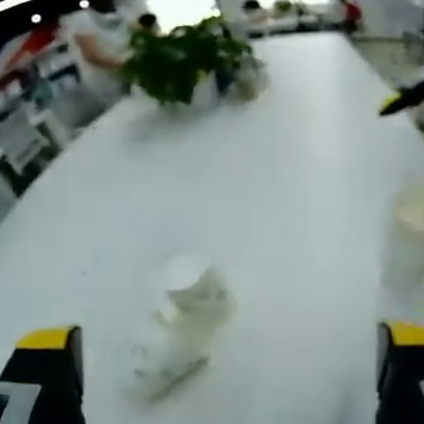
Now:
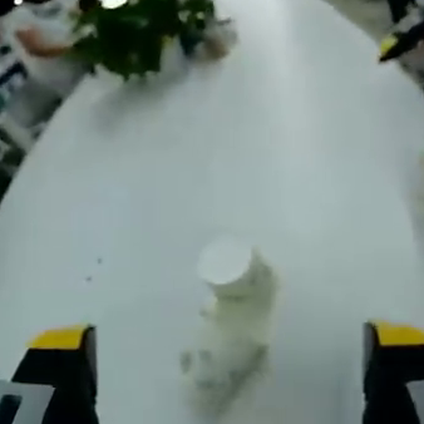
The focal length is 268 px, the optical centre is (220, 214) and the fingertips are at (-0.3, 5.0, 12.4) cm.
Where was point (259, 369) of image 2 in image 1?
[199, 374]
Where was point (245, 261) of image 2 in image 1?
[197, 275]
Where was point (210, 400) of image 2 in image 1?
[141, 388]
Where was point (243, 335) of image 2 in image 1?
[186, 341]
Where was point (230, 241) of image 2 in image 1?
[198, 257]
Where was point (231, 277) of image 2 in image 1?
[182, 287]
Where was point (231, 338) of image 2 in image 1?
[171, 337]
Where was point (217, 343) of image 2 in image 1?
[156, 341]
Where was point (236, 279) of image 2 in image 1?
[185, 289]
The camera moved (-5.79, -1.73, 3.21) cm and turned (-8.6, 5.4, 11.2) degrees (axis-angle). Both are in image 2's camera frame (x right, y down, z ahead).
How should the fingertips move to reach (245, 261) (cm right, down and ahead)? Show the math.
Match in image 1: (197, 275)
Lens distortion: small
With the camera's turn undone = (197, 275) rotated by (8.6, -5.4, -11.2) degrees = (181, 240)
Shift in x = 181 - 245 = -64 px
Pixels from centre = 181 - 220 = -39 px
Depth = (focal length * move right - pixels from centre * move ahead) / shift = (268 * (-5.79) - (-39) * 3.21) / (-64) = (-1551.72 - (-125.19)) / (-64) = -1426.53 / (-64) = 22.3 cm
Right of the camera = (x - centre x) * depth / focal length = (245 - 220) * 22.3 / 268 = 2.1 cm
Down from the camera = (y - centre y) * depth / focal length = (261 - 214) * 22.3 / 268 = 3.9 cm
From the fingertips = (right, down, depth) - fingertips = (2.1, 3.9, 22.3) - (-0.3, 5.0, 12.4) = (2.4, -1.1, 9.9) cm
Between the fingers? no
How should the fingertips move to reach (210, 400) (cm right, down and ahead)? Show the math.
Match in image 1: (141, 388)
Lens distortion: too large to triangulate
Depth by eye ≈ 20.1 cm
Right of the camera ≈ -0.9 cm
Down from the camera ≈ 17.0 cm
From the fingertips = (right, down, depth) - fingertips = (-0.9, 17.0, 20.1) - (-0.3, 5.0, 12.4) = (-0.6, 12.0, 7.7) cm
Between the fingers? no
